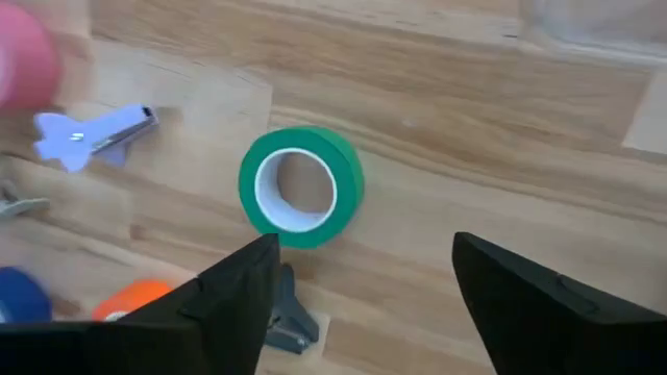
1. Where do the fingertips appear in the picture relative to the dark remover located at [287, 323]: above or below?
above
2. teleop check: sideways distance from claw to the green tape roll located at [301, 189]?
3.2 centimeters left
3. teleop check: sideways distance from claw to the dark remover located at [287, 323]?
4.2 centimeters left
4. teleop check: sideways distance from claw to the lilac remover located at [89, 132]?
14.3 centimeters left
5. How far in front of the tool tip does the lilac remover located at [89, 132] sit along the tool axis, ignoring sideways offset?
around 7.9 centimeters
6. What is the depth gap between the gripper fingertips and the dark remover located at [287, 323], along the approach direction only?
around 6.2 centimeters
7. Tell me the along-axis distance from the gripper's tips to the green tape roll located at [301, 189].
around 8.4 centimeters
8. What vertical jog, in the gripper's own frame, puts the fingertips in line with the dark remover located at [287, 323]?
8.9 centimeters down
